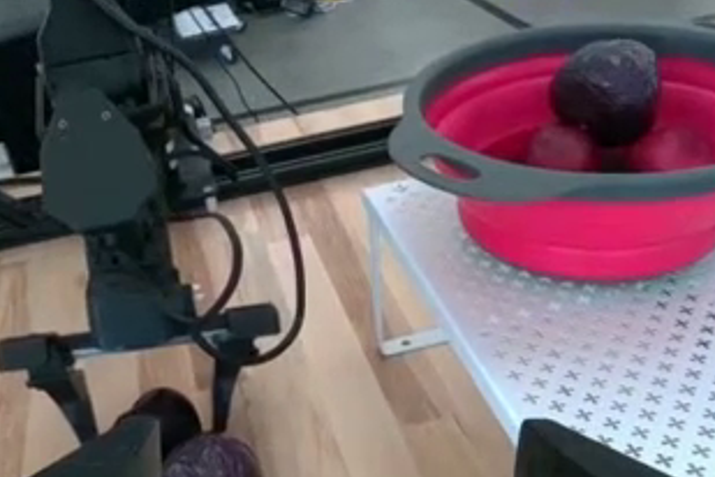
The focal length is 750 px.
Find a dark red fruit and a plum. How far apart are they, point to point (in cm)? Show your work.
Dark red fruit: at (672, 151), depth ≈ 41.0 cm
Plum: at (605, 84), depth ≈ 40.8 cm
Offset in the image plane ≈ 5.3 cm
Depth offset = 41.0 − 40.8 = 0.2 cm
Straight-line distance = √(offset in the image plane² + depth offset²) = √(5.3² + 0.2²) = 5.3 cm
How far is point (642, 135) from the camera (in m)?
0.423
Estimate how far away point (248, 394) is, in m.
0.566
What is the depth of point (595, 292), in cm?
38.5
